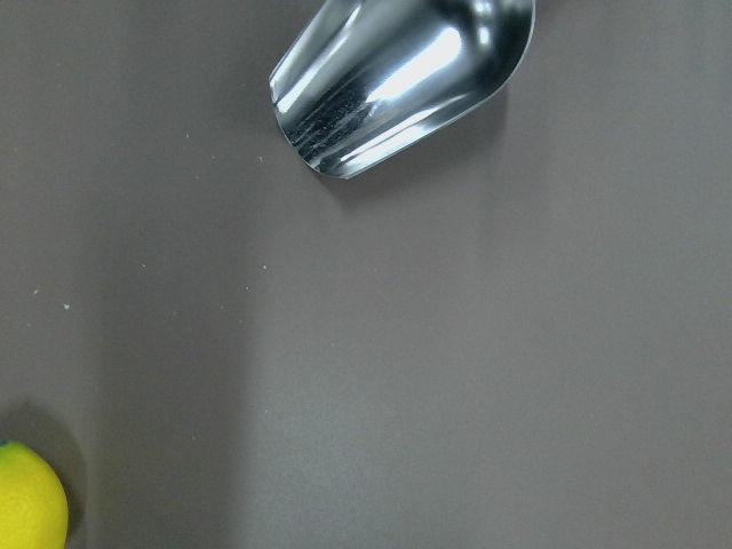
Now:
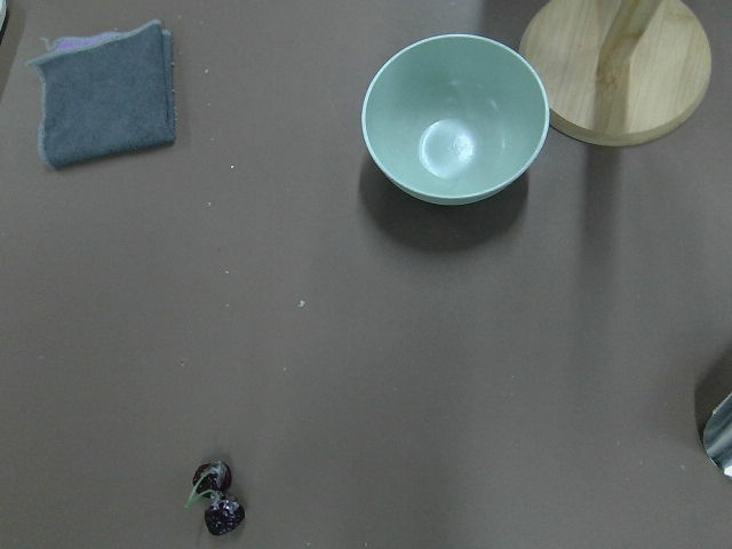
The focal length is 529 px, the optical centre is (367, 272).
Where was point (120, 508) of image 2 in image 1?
out of view
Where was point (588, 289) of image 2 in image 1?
out of view
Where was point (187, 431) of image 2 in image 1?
out of view
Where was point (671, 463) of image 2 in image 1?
[246, 153]
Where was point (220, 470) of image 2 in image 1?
out of view
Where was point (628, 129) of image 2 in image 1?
out of view
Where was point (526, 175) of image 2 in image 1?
out of view
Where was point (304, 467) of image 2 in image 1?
out of view
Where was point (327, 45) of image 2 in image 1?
out of view
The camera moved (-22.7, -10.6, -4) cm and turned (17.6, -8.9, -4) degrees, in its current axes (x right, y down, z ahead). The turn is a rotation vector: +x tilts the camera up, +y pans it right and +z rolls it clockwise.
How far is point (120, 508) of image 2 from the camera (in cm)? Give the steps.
Match in image 1: out of view, so can't triangulate
Depth by eye ~ 39.7 cm
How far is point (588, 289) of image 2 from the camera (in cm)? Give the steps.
Match in image 1: out of view, so can't triangulate
Depth by eye ~ 39.6 cm
